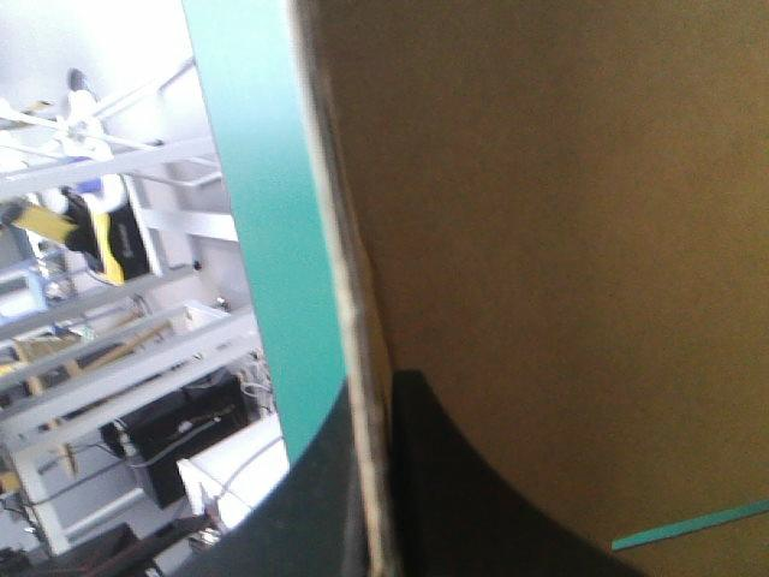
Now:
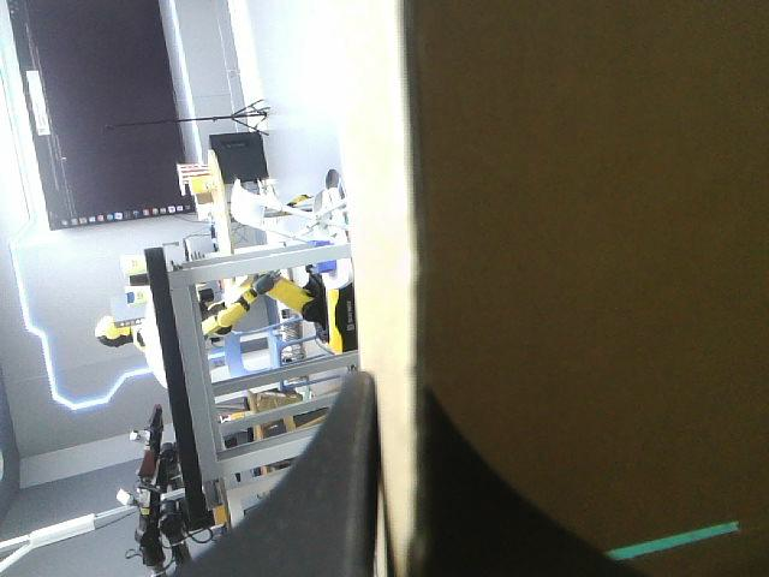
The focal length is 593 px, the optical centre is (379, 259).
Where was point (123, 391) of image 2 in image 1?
out of view
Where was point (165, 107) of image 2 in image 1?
out of view
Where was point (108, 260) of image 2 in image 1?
out of view
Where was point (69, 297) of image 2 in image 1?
out of view
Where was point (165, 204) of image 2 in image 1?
out of view
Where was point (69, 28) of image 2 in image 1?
out of view
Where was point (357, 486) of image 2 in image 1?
on the gripper
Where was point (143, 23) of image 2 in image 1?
out of view
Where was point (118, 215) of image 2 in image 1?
out of view
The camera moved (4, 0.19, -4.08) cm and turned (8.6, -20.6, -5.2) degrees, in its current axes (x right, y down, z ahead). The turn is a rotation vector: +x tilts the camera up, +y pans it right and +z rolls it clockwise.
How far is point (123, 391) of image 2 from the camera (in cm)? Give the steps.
Same point in image 1: out of view, so can't triangulate
Depth ≈ 429.5 cm
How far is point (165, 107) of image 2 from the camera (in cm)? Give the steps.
Same point in image 1: out of view, so can't triangulate
Depth ≈ 403.1 cm
